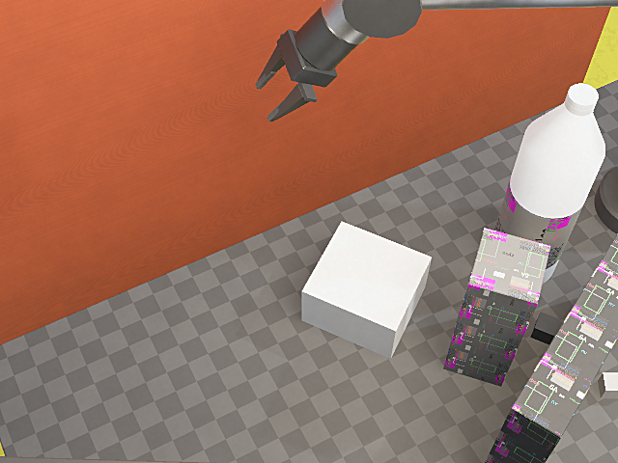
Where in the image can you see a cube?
(545, 328)

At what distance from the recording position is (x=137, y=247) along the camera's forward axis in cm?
160.3

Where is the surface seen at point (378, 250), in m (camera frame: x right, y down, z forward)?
(0.083, 0.023, 1.081)

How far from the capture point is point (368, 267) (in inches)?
42.02

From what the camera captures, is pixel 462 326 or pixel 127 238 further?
pixel 127 238

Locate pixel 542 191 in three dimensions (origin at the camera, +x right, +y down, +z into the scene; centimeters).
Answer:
(25.5, -4.4, 97.8)

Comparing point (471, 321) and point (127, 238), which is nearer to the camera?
point (471, 321)

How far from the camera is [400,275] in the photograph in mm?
1062

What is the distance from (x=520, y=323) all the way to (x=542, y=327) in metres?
0.156

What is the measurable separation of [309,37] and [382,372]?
1.322ft

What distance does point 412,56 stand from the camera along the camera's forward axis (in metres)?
1.568

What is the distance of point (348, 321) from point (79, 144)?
0.532m

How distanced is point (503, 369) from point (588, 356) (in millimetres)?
171

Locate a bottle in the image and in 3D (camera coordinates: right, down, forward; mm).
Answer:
(554, 174), at (260, -61, 948)

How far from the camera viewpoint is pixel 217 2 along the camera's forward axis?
4.111 feet

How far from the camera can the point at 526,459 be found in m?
0.895

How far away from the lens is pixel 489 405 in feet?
3.439

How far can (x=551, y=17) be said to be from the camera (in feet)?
5.536

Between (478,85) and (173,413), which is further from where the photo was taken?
(478,85)
